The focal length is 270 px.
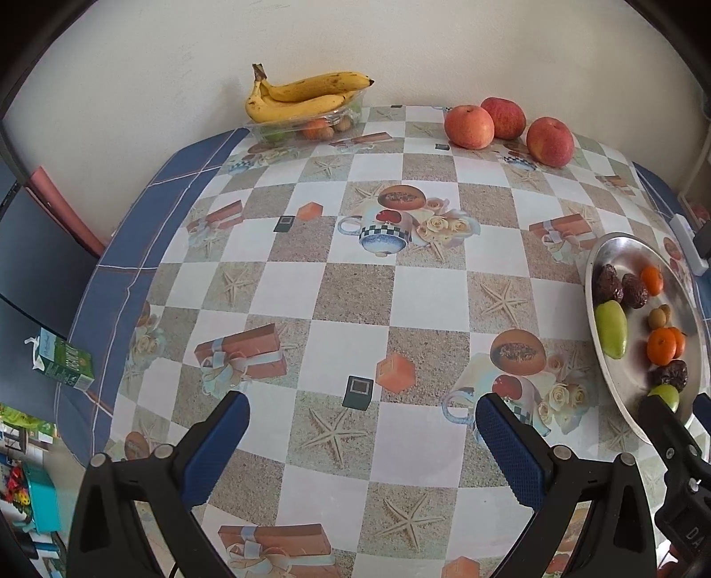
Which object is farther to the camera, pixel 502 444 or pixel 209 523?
pixel 209 523

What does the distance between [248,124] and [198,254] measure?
0.812ft

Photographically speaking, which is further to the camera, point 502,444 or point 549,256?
point 549,256

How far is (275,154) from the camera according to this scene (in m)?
0.383

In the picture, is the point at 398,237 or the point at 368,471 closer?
the point at 368,471

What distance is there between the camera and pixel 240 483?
18.3 cm

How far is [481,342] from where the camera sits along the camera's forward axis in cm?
21.0

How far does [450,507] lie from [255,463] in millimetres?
159

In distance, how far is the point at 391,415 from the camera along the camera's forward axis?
19.5 cm

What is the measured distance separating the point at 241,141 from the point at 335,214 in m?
0.352

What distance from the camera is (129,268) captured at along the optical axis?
1.076 feet

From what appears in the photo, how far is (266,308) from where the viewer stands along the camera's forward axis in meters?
0.251

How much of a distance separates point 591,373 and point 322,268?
11.03 inches

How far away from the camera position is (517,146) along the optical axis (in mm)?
326

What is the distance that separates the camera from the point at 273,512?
0.170 m

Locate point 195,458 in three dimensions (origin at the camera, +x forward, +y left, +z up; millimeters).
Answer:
(63, 50, -44)

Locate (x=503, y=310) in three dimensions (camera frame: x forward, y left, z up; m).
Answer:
(0.219, -0.127, 0.002)

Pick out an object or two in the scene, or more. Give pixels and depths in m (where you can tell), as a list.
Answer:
- green carton (64,360)
- checked patterned cloth (355,289): 0.248 m
- steel plate (622,248)
